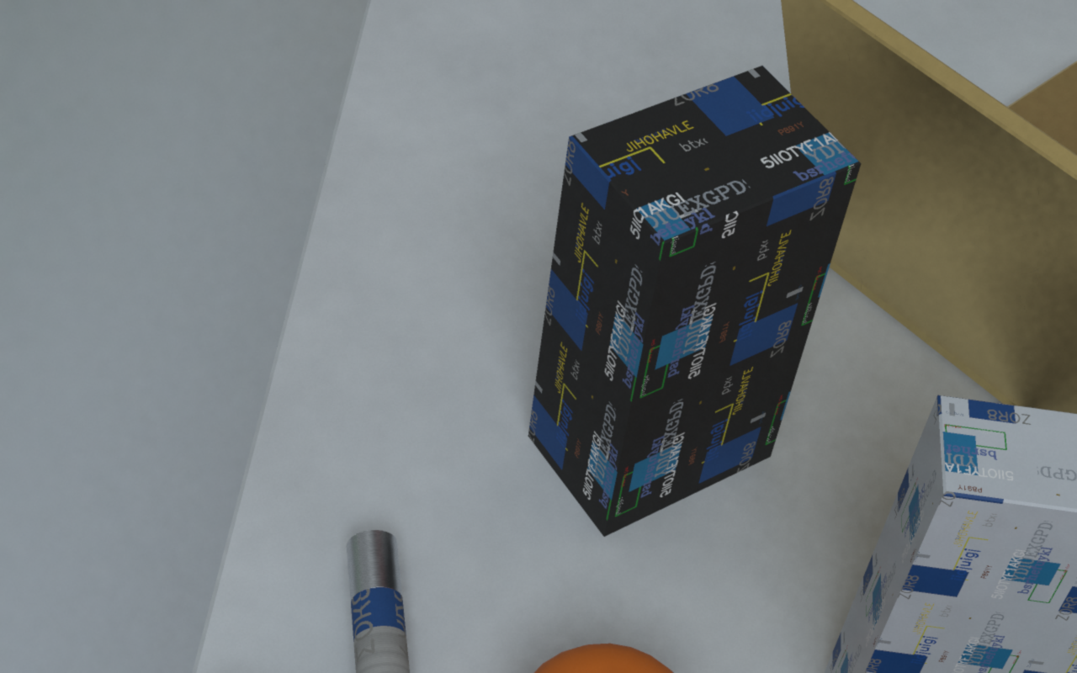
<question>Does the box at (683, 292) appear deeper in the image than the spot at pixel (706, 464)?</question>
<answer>no</answer>
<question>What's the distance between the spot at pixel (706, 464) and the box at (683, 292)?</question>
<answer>13.4 centimetres</answer>
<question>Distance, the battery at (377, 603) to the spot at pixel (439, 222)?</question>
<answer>23.5 centimetres</answer>
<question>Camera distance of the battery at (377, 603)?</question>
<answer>70.6 centimetres</answer>
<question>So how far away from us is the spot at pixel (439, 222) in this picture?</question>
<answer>87.6 centimetres</answer>
